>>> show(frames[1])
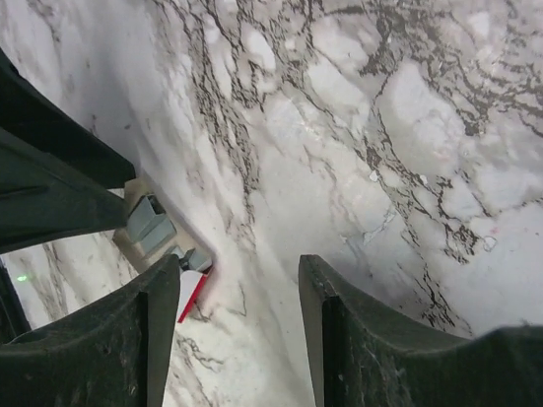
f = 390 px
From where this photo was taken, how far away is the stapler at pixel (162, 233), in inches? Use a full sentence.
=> The estimated depth of the stapler at pixel (162, 233) from the camera is 8.5 inches.
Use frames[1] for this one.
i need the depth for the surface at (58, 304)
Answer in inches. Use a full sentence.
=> In camera coordinates, the surface at (58, 304) has a depth of 12.1 inches.
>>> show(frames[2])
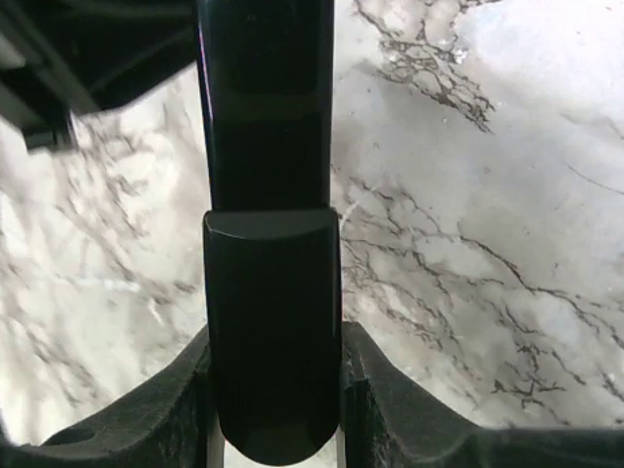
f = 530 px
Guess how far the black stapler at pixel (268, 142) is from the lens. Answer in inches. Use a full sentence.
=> The camera sees the black stapler at pixel (268, 142) at a depth of 4.0 inches.
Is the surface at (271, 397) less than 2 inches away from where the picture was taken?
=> no
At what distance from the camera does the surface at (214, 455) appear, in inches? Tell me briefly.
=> The camera depth at the surface at (214, 455) is 4.5 inches.
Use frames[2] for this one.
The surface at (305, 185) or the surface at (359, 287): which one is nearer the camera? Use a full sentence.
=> Comparing how far the surface at (305, 185) and the surface at (359, 287) are from the camera, the nearer is the surface at (305, 185).
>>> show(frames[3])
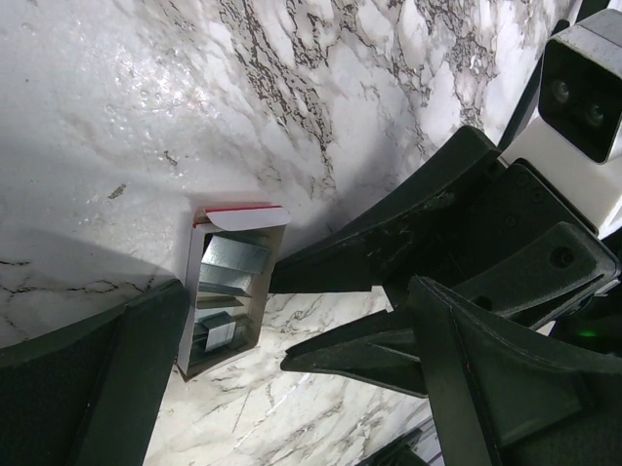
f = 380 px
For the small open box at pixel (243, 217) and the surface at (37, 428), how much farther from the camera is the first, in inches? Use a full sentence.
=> The camera's distance to the small open box at pixel (243, 217) is greater than its distance to the surface at (37, 428) by 3.1 inches.
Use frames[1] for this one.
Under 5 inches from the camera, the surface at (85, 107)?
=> no
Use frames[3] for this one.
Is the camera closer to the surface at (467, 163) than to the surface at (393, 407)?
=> yes
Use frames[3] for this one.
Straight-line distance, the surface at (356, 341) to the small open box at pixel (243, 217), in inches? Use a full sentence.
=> The surface at (356, 341) and the small open box at pixel (243, 217) sit about 2.6 inches from each other.
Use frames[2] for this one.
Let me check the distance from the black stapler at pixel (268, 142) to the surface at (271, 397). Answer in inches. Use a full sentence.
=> The black stapler at pixel (268, 142) and the surface at (271, 397) sit about 2.1 inches from each other.
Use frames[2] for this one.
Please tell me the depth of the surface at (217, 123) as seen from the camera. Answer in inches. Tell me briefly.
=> The surface at (217, 123) is at a depth of 4.0 inches.
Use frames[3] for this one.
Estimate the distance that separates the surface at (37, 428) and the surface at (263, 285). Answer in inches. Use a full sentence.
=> A straight line from the surface at (37, 428) to the surface at (263, 285) would be 4.4 inches long.
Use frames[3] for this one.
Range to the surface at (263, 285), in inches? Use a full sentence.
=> The surface at (263, 285) lies at roughly 6.9 inches from the camera.
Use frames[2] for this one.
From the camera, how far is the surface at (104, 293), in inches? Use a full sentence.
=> The range from the camera to the surface at (104, 293) is 13.4 inches.
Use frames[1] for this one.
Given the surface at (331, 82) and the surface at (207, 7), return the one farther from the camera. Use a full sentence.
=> Between the surface at (331, 82) and the surface at (207, 7), the greater distance from the camera belongs to the surface at (207, 7).
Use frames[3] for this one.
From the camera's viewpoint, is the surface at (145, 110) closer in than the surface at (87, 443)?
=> no
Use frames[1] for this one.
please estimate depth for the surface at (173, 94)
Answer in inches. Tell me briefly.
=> The depth of the surface at (173, 94) is 7.9 inches.
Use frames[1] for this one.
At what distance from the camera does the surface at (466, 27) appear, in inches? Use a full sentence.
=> The surface at (466, 27) appears at a camera distance of 4.8 inches.
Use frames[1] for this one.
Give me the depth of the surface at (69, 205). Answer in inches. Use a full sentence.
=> The surface at (69, 205) appears at a camera distance of 6.6 inches.
